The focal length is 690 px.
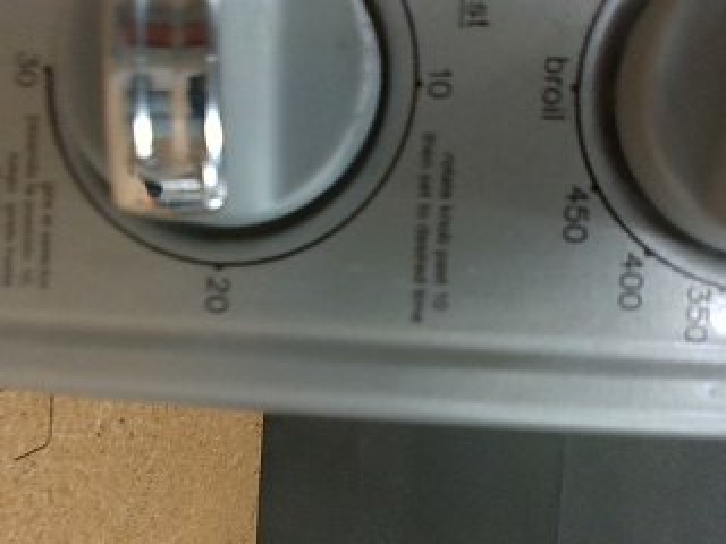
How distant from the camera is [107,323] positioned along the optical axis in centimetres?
8.2

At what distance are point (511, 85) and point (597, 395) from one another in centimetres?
3.7

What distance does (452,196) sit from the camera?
0.261 feet

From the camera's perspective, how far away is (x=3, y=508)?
0.219m

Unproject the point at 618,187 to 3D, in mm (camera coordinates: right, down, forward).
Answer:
(27, -9, 78)

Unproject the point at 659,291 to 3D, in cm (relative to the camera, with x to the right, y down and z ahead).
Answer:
(3.2, 0.2, 7.9)

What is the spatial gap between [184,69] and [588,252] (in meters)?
0.047

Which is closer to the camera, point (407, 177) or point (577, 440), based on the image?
point (407, 177)

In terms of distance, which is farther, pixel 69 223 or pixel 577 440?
pixel 577 440

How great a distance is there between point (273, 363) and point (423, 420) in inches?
0.74

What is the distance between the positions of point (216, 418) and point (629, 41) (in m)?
0.344

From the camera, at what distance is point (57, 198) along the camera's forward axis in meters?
0.083

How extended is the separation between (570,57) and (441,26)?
15 millimetres

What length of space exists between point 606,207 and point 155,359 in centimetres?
5.5

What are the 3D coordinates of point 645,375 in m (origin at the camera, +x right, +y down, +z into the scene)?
(0.031, 0.012, 0.079)

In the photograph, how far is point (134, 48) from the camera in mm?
62

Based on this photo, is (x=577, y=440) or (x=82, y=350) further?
(x=577, y=440)

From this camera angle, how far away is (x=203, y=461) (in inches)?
14.56

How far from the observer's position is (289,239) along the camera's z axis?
0.266 ft

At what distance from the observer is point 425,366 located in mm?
80

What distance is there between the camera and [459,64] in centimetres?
7.9
